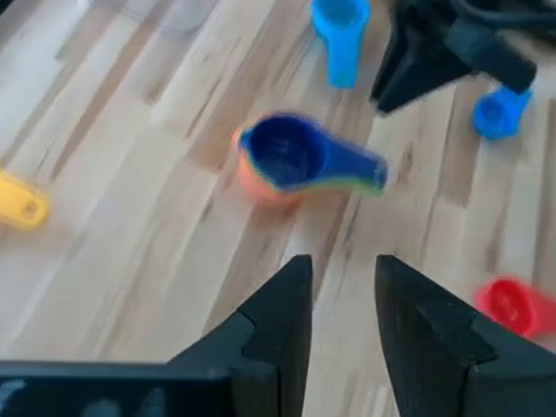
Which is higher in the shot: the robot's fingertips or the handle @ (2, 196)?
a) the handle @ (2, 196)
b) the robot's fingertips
a

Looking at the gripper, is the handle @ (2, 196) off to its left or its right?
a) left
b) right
a

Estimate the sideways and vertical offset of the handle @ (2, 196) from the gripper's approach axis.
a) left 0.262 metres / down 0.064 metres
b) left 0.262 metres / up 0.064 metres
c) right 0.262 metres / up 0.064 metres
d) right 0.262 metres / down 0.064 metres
a

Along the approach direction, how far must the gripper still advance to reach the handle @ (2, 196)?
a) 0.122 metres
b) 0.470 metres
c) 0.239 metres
c

